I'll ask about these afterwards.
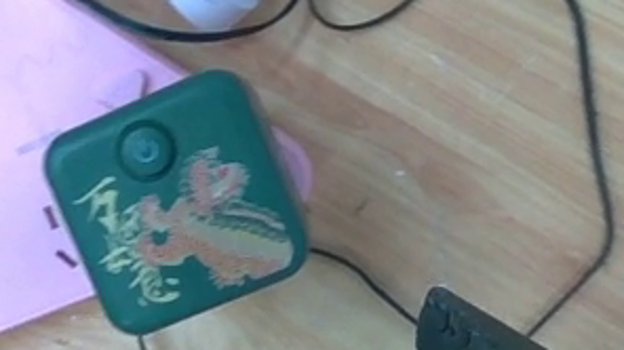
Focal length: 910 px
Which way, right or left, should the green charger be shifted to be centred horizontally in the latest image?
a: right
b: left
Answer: a
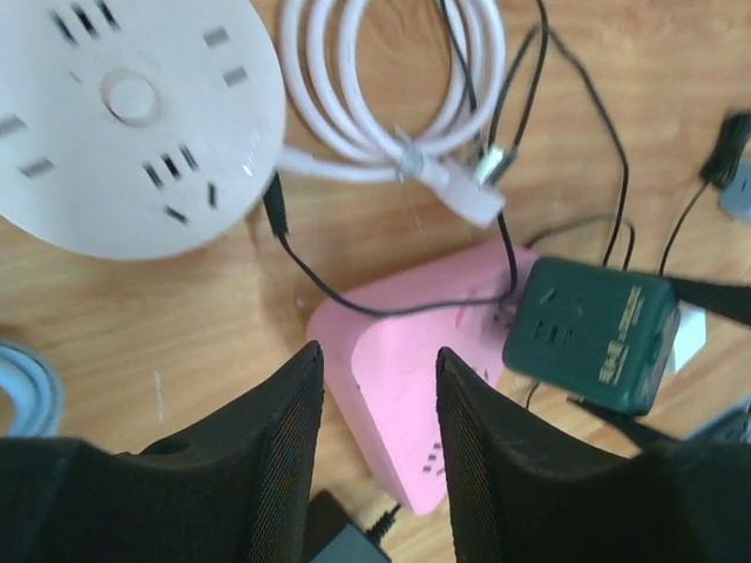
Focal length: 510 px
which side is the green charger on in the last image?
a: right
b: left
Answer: a
